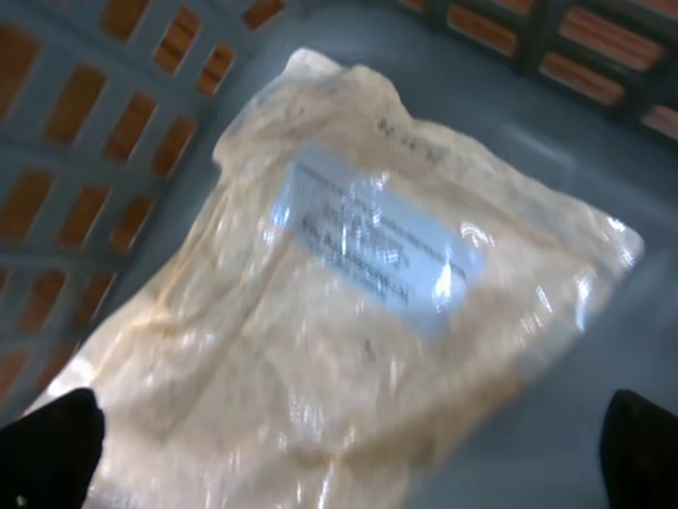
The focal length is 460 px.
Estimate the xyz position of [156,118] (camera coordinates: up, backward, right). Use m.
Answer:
(0.051, -0.169, -0.068)

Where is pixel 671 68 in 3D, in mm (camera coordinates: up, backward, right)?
(49, -123, 89)

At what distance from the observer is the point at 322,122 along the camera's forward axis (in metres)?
0.17

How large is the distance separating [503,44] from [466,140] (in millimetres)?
34

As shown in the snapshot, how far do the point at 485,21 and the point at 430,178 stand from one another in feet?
0.18

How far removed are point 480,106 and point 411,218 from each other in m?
0.06

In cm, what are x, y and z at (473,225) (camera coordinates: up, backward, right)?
(1.0, -16.2, 4.7)

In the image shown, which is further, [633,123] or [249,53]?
[249,53]

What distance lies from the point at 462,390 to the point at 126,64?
161 millimetres

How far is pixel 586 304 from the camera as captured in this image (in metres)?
0.16

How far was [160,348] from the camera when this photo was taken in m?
0.18

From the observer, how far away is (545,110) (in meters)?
0.17

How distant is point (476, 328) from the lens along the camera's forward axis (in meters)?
0.16

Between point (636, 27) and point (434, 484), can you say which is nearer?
point (636, 27)

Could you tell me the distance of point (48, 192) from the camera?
14.9cm

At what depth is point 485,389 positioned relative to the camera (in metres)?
0.17

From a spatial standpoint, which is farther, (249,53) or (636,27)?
(249,53)

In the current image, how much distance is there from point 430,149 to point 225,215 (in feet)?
0.27

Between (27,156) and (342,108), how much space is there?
0.345 ft

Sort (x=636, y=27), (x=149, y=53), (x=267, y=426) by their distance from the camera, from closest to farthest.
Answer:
1. (x=636, y=27)
2. (x=149, y=53)
3. (x=267, y=426)

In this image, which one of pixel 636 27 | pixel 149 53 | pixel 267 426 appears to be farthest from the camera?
pixel 267 426

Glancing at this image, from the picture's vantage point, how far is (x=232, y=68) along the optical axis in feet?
0.61

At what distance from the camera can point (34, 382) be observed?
189 millimetres
